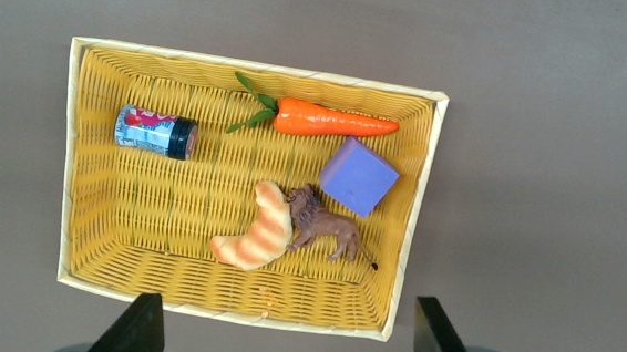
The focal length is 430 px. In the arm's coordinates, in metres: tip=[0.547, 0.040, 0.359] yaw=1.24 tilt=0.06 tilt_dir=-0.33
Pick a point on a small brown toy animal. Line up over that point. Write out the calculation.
Small brown toy animal: pixel (312, 219)
Where the gripper would land: (309, 149)
Gap right in the picture ≈ 0.004 m
Gap up in the picture ≈ -0.078 m
Picture right, in the arm's axes = (cos(yaw), sin(yaw)) = (cos(1.24), sin(1.24)) = (0.325, 0.946)
Picture up, in the arm's axes = (-sin(yaw), cos(yaw)) = (-0.946, 0.325)
Move = gap right × picture right + gap up × picture up = 0.004 × (0.325, 0.946) + (-0.078) × (-0.946, 0.325) = (0.075, -0.022) m
Target = tip + move = (0.547, 0.040) + (0.075, -0.022) = (0.622, 0.018) m
Length of the move = √(0.075² + (-0.022)²) = 0.078 m
Lined up to begin with (within 0.02 m)? 0.078 ≥ 0.02, so no
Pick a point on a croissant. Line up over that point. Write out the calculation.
Croissant: pixel (250, 250)
Where the gripper would land: (309, 149)
Gap right in the picture ≈ -0.069 m
Gap up in the picture ≈ -0.114 m
Picture right, in the arm's axes = (cos(yaw), sin(yaw)) = (cos(1.24), sin(1.24)) = (0.325, 0.946)
Picture up, in the arm's axes = (-sin(yaw), cos(yaw)) = (-0.946, 0.325)
Move = gap right × picture right + gap up × picture up = -0.069 × (0.325, 0.946) + (-0.114) × (-0.946, 0.325) = (0.085, -0.102) m
Target = tip + move = (0.547, 0.040) + (0.085, -0.102) = (0.632, -0.062) m
Length of the move = √(0.085² + (-0.102)²) = 0.133 m
Lined up to begin with (within 0.02 m)? 0.133 ≥ 0.02, so no
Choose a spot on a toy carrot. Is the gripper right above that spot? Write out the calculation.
Toy carrot: pixel (300, 117)
Where the gripper would land: (309, 149)
Gap right in the picture ≈ -0.009 m
Gap up in the picture ≈ 0.041 m
Picture right, in the arm's axes = (cos(yaw), sin(yaw)) = (cos(1.24), sin(1.24)) = (0.325, 0.946)
Picture up, in the arm's axes = (-sin(yaw), cos(yaw)) = (-0.946, 0.325)
Move = gap right × picture right + gap up × picture up = -0.009 × (0.325, 0.946) + 0.041 × (-0.946, 0.325) = (-0.042, 0.005) m
Target = tip + move = (0.547, 0.040) + (-0.042, 0.005) = (0.505, 0.045) m
Length of the move = √((-0.042)² + 0.005²) = 0.042 m
Lined up (within 0.02 m)? 0.042 ≥ 0.02, so no
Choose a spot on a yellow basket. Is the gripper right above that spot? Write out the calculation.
Yellow basket: pixel (143, 211)
Where the gripper would land: (309, 149)
Gap right in the picture ≈ -0.207 m
Gap up in the picture ≈ -0.077 m
Picture right, in the arm's axes = (cos(yaw), sin(yaw)) = (cos(1.24), sin(1.24)) = (0.325, 0.946)
Picture up, in the arm's axes = (-sin(yaw), cos(yaw)) = (-0.946, 0.325)
Move = gap right × picture right + gap up × picture up = -0.207 × (0.325, 0.946) + (-0.077) × (-0.946, 0.325) = (0.006, -0.221) m
Target = tip + move = (0.547, 0.040) + (0.006, -0.221) = (0.553, -0.181) m
Length of the move = √(0.006² + (-0.221)²) = 0.221 m
Lined up (within 0.02 m)? 0.221 ≥ 0.02, so no
